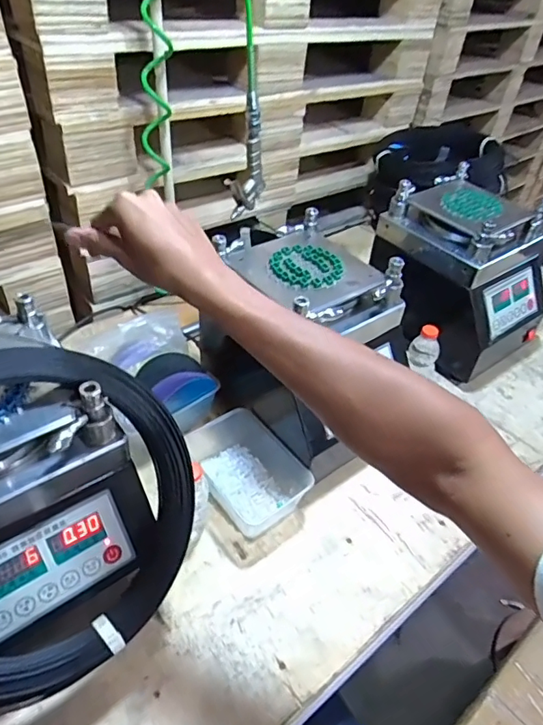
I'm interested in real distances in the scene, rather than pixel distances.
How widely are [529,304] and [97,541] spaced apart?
32.84 inches

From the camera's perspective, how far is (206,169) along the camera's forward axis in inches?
42.53

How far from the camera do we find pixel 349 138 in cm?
132.4

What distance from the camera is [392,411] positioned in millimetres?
369

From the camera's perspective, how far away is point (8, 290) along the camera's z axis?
0.994 m

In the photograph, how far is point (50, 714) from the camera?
0.526 meters

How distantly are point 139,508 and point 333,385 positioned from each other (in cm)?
29.1

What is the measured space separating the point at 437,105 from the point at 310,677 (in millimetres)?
1498

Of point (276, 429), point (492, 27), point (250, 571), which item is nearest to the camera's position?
point (250, 571)

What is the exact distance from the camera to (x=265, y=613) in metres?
0.624

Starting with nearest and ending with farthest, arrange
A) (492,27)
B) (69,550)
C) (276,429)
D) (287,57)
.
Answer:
1. (69,550)
2. (276,429)
3. (287,57)
4. (492,27)

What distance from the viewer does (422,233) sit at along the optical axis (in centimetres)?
91.4

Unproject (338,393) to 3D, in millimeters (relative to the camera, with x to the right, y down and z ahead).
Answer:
(51, 24, 384)

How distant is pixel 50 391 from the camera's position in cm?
50.0

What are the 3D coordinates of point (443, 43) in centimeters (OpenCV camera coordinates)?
(45.7, -84.5, 134.0)

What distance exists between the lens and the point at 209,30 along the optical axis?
96.9cm

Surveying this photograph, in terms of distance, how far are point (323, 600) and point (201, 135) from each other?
3.404 feet

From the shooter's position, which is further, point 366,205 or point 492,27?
point 492,27

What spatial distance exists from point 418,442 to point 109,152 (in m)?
0.855

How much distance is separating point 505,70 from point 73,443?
173.6 centimetres

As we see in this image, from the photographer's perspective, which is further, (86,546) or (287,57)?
(287,57)

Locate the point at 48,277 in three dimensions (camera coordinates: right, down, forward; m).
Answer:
(-0.449, -0.171, 1.017)

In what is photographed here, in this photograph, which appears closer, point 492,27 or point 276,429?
point 276,429
